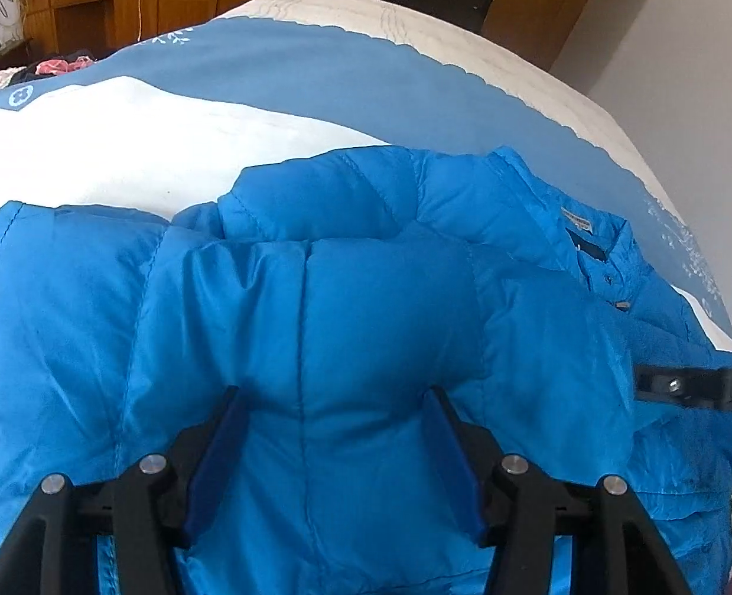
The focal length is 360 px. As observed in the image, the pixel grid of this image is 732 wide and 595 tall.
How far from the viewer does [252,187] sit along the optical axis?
0.159 metres

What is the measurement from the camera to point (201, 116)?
21.7cm

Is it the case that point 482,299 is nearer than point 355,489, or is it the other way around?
point 355,489

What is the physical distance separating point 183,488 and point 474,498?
2.35 inches

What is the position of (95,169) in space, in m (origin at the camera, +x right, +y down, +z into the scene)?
(-0.163, -0.080, 0.166)

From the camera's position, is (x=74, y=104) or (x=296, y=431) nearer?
(x=296, y=431)

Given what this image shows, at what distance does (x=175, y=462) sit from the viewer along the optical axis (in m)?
0.065

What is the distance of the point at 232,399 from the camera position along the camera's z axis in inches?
3.56

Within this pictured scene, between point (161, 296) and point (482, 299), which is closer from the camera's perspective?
point (161, 296)

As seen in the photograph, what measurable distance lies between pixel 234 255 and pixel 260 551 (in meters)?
0.093

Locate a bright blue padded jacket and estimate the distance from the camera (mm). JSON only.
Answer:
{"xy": [334, 332], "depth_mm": 110}

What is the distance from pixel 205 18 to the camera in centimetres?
132.3

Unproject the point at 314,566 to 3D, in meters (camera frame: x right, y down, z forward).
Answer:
(-0.013, 0.072, 0.077)

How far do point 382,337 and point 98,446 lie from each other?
94 mm

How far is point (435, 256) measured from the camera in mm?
135

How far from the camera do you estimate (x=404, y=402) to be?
10.9 cm

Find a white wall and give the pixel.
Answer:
(718, 37)

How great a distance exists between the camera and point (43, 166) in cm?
15.5

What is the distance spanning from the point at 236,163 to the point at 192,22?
194.9cm
